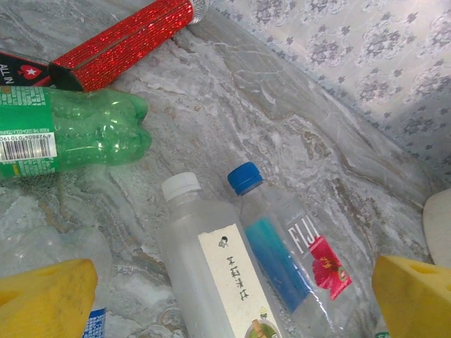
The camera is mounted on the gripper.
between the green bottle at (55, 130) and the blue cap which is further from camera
The farther one is the blue cap.
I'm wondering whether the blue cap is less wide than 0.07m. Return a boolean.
True
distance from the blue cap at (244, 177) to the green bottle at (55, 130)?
My estimate is 0.152m.
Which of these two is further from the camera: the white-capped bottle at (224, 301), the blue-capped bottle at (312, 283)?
Probably the blue-capped bottle.
